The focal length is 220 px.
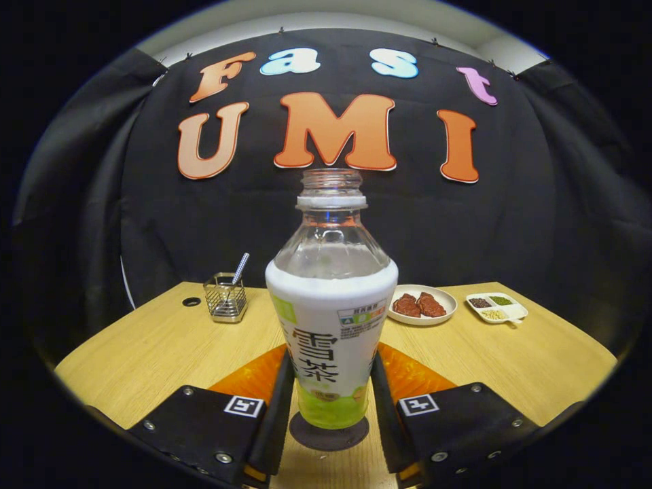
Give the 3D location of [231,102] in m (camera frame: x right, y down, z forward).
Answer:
(-0.316, -0.541, 0.537)

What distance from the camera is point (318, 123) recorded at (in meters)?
0.532

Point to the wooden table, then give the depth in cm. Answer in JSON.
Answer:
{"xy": [164, 353], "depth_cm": 25.1}

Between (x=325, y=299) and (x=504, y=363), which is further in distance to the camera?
(x=504, y=363)

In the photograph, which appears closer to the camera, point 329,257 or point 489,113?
point 329,257

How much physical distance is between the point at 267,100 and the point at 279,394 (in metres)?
0.761

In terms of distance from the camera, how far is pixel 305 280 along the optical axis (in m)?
0.078

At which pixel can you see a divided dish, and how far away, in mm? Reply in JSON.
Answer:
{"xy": [497, 306], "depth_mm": 363}

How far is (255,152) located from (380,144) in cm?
34.4

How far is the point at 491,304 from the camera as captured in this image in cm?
38.2

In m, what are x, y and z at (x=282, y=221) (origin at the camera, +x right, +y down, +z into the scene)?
(-0.117, -0.072, 0.584)

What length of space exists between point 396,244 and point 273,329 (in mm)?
404

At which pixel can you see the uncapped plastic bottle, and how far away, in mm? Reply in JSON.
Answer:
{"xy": [331, 319], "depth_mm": 78}

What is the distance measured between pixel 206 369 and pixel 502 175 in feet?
3.230

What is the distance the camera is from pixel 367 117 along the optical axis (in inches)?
20.81

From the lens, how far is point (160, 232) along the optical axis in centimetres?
61.7

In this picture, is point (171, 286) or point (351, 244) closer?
point (351, 244)

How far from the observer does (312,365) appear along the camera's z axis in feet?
0.305

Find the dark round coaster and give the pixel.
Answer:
[327,435]

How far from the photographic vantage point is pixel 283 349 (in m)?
0.129

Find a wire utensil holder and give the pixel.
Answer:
[225, 297]

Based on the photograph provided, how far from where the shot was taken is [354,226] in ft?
0.297
